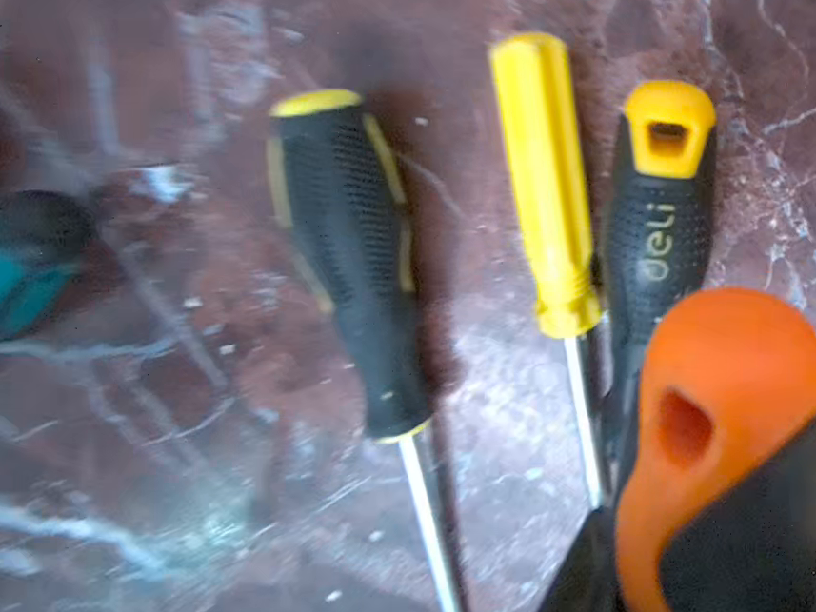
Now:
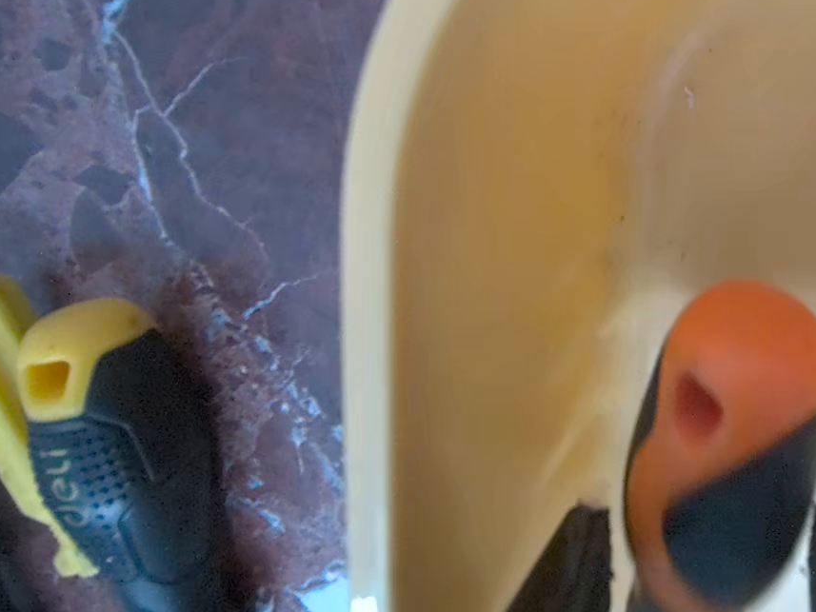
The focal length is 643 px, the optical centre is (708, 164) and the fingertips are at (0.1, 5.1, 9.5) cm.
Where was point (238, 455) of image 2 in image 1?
[713, 257]
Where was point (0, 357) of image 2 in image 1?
[563, 112]
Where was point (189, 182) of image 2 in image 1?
out of view
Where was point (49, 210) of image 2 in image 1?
out of view
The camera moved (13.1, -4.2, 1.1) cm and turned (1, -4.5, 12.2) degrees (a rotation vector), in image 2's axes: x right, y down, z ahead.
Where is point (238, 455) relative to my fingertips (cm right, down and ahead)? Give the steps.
Match in image 1: (713, 257)
Lens distortion: small
Without the rotation = (713, 257) rotated by (-1, 4.5, -12.2) degrees = (784, 260)
Shift in x = 784 - 238 = 546 px
Pixels from centre = 784 - 708 = 76 px
Depth = (focal length * move right - pixels from centre * move ahead) / shift = (643 * 13.1 - 76 * 1.1) / 546 = (8423.3 - 83.6) / 546 = 8339.7 / 546 = 15.3 cm
Right of the camera ~ -11.2 cm
Down from the camera ~ 6.5 cm
From the fingertips = (right, down, depth) - fingertips = (-11.2, 6.5, 15.3) - (0.1, 5.1, 9.5) = (-11.3, 1.4, 5.8) cm
Would closing now pinch that exact spot? no
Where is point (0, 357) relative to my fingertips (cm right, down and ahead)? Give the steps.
Match in image 1: (563, 112)
Lens distortion: small
Without the rotation = (563, 112) rotated by (-1, 4.5, -12.2) degrees = (609, 150)
Shift in x = 609 - 0 = 609 px
Pixels from centre = 609 - 708 = -99 px
Depth = (focal length * move right - pixels from centre * move ahead) / shift = (643 * 13.1 - (-99) * 1.1) / 609 = (8423.3 - (-108.9)) / 609 = 8532.2 / 609 = 14.0 cm
Right of the camera ~ -15.5 cm
Down from the camera ~ 3.9 cm
From the fingertips = (right, down, depth) - fingertips = (-15.5, 3.9, 14.0) - (0.1, 5.1, 9.5) = (-15.6, -1.2, 4.5) cm
Would closing now pinch that exact spot? no
